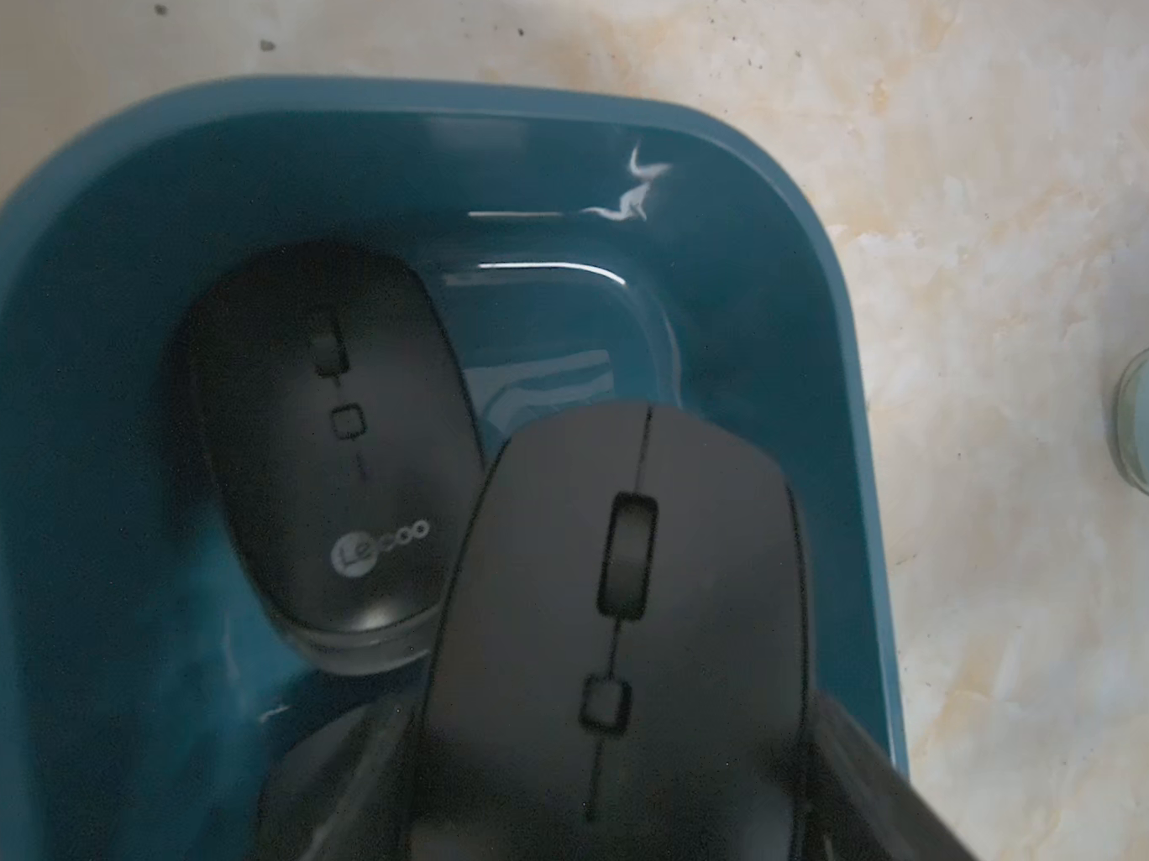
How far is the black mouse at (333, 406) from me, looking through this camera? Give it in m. ~0.120 metres
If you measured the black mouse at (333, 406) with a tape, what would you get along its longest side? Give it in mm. ~88 millimetres
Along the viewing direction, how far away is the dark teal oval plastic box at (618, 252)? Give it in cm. ~16.6 centimetres
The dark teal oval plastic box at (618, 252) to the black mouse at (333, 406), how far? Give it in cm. ~8.9 centimetres
